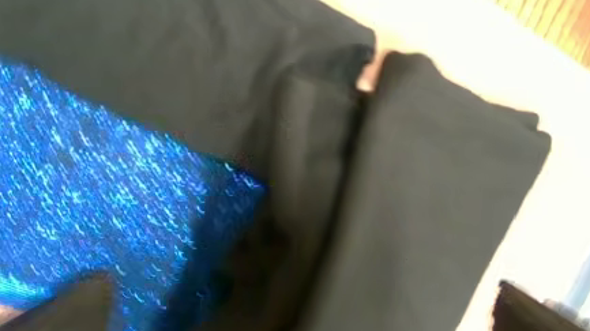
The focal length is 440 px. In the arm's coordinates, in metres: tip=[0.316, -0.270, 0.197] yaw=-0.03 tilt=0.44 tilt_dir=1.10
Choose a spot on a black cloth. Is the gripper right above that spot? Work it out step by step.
Black cloth: at (59, 6)
Where the gripper would land: (242, 183)
Offset right in the image ≈ -0.090 m
Offset up in the image ≈ 0.088 m
Image right, in the arm's axes = (cos(yaw), sin(yaw)) = (cos(-0.03), sin(-0.03)) = (1.000, -0.030)
Image up, in the arm's axes = (-sin(yaw), cos(yaw)) = (0.030, 1.000)
Move = offset right × image right + offset up × image up = -0.090 × (1.000, -0.030) + 0.088 × (0.030, 1.000) = (-0.087, 0.091) m
Target = tip + move = (0.316, -0.270) + (-0.087, 0.091) = (0.229, -0.179) m
Distance to move = √((-0.087)² + 0.091²) = 0.126 m
Lined up (within 0.02 m)? 0.126 ≥ 0.02, so no
